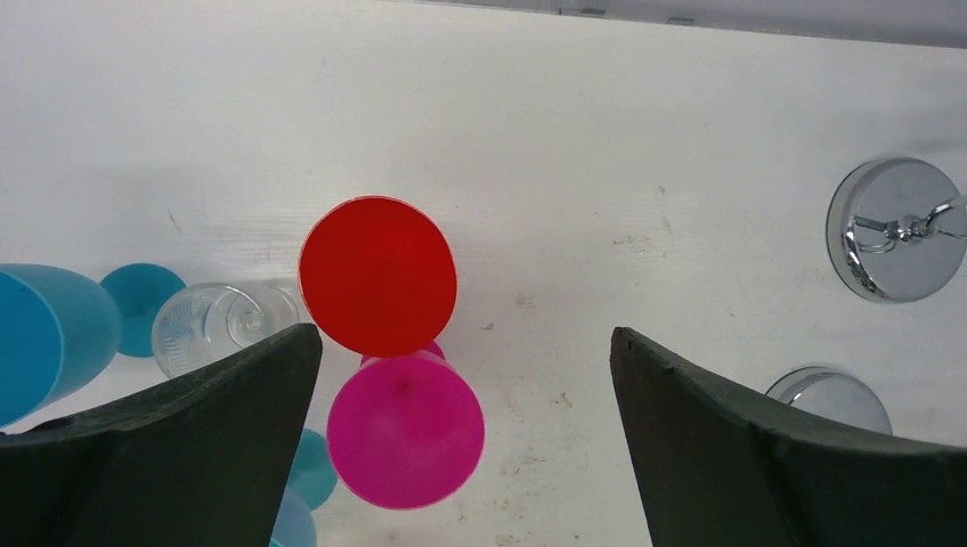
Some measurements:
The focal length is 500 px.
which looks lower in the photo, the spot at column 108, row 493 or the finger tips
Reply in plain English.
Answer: The spot at column 108, row 493 is lower in the photo.
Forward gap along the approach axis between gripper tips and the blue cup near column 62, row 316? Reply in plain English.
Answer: About 5 centimetres, forward only.
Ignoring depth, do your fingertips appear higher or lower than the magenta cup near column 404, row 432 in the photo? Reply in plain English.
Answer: In the photo, the fingertips appear higher than the magenta cup near column 404, row 432.
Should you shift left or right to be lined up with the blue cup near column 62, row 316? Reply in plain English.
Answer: Hmm, left.
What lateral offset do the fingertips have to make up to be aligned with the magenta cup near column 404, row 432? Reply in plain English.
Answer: 4 centimetres left.
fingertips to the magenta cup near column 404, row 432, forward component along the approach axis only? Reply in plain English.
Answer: The magenta cup near column 404, row 432: 2 centimetres.
